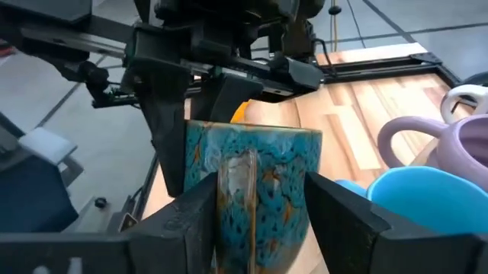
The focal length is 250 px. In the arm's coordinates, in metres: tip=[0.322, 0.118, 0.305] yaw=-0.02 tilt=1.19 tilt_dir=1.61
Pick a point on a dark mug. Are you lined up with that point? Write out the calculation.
Dark mug: at (278, 179)
Where the gripper would land if it went straight down: (265, 179)
Error right in the image ≈ 0.005 m
Error up in the image ≈ -0.004 m
Image right, in the arm's axes = (cos(yaw), sin(yaw)) = (cos(-0.02), sin(-0.02)) = (1.000, -0.020)
Image up, in the arm's axes = (-sin(yaw), cos(yaw)) = (0.020, 1.000)
Move = error right × image right + error up × image up = 0.005 × (1.000, -0.020) + (-0.004) × (0.020, 1.000) = (0.005, -0.004) m
New position = tip + move = (0.322, 0.118) + (0.005, -0.004) = (0.327, 0.114) m
Length of the move = √(0.005² + (-0.004)²) = 0.006 m
Lined up (within 0.02 m)? 0.006 < 0.02, so yes
